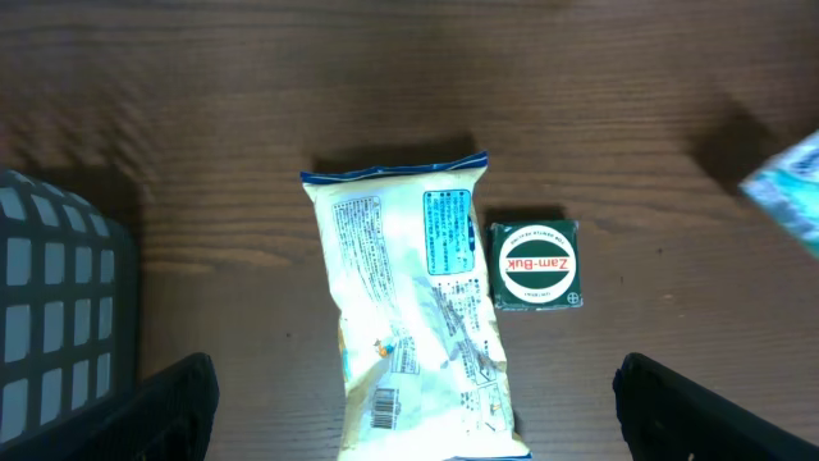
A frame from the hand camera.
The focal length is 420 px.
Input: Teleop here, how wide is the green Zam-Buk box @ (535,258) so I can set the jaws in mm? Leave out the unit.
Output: 63
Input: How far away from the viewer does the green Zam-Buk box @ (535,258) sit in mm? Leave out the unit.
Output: 298
